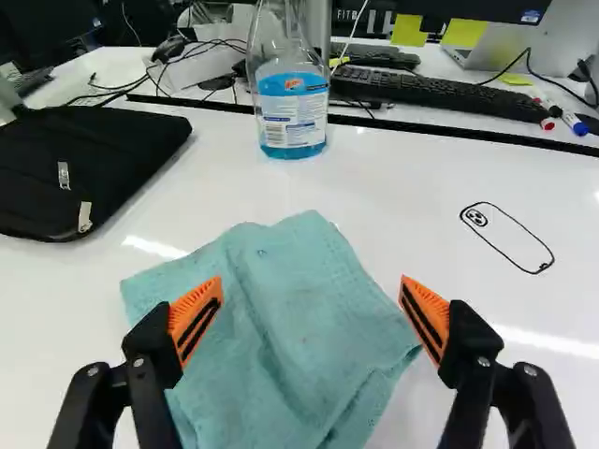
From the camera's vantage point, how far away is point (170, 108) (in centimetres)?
46.9

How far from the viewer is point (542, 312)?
21.0cm

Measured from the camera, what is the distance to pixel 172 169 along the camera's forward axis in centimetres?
34.0

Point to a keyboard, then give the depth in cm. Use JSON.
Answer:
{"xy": [440, 93], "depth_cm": 43.8}

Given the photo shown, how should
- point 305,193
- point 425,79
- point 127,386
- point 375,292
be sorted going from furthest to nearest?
point 425,79 → point 305,193 → point 375,292 → point 127,386

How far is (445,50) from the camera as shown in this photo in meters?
0.714

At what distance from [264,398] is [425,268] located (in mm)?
193

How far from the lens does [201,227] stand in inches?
10.50

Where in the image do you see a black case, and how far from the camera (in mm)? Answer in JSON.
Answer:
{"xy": [102, 154], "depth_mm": 279}

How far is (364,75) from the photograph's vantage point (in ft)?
1.587

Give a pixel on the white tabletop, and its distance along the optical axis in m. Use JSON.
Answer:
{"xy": [374, 196], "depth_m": 0.309}

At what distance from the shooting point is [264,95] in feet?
0.949

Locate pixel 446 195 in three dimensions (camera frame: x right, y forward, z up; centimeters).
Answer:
(19.4, 31.1, 5.3)

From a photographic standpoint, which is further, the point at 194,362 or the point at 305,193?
the point at 305,193

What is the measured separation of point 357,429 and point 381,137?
41.1 cm

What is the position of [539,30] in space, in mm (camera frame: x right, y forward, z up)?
(556, 500, 487)

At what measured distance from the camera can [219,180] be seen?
0.326m

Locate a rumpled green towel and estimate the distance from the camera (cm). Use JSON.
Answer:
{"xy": [280, 327], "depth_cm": 17.1}

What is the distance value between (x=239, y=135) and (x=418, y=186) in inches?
12.39

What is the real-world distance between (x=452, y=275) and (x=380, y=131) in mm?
296

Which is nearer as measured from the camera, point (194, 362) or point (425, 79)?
point (194, 362)
